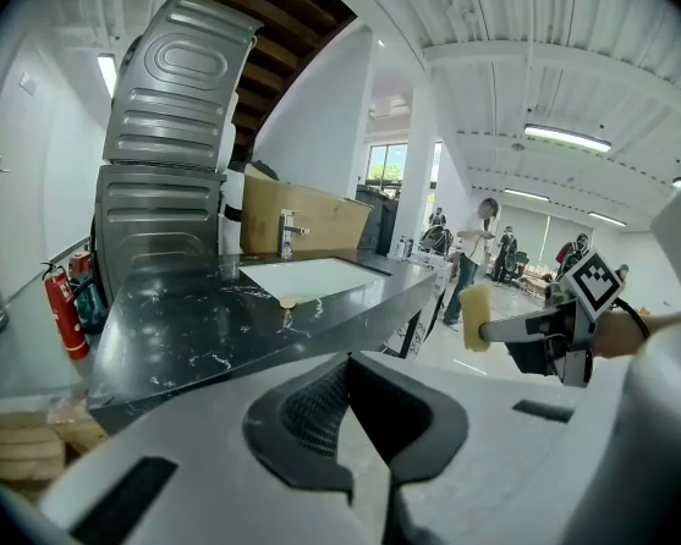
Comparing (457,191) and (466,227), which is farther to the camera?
(457,191)

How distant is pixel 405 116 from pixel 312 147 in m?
3.003

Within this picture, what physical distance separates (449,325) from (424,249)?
3.289ft

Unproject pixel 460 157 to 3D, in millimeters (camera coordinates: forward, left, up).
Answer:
(3185, -2626, 2514)

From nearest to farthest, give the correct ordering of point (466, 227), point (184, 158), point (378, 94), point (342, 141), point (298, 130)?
point (184, 158) → point (342, 141) → point (298, 130) → point (466, 227) → point (378, 94)

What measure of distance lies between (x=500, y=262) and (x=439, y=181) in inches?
105.13

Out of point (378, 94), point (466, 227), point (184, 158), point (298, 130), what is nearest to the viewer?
point (184, 158)

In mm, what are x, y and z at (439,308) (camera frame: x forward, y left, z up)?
(1490, -862, -322)

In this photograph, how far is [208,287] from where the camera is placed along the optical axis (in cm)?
33.1

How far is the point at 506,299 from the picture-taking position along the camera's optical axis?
3.189 meters

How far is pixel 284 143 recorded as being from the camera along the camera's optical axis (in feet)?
5.341

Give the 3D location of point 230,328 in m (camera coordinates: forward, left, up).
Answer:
(0.234, 0.154, -0.079)

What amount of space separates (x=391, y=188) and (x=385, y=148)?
1.159m

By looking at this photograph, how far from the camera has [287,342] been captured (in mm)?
233

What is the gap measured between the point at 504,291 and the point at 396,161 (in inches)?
170.65

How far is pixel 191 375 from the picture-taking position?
14.6 cm

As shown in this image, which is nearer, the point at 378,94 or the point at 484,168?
the point at 378,94

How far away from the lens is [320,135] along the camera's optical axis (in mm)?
1304

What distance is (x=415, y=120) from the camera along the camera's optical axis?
154.8 centimetres

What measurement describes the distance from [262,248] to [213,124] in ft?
1.975

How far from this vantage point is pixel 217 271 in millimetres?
420

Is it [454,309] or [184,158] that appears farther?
[454,309]

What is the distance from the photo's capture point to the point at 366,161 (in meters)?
4.597
